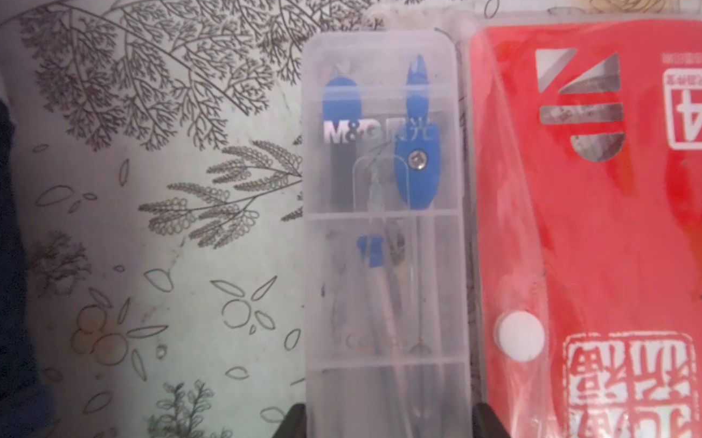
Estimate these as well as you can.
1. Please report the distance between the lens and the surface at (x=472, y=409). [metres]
0.087 metres.
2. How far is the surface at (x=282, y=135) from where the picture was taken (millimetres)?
113 millimetres.
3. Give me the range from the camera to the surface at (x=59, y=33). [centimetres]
12.2 centimetres.
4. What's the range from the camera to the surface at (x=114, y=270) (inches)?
4.5 inches.
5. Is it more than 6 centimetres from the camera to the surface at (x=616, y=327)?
Yes.
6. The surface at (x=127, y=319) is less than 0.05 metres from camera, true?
No.
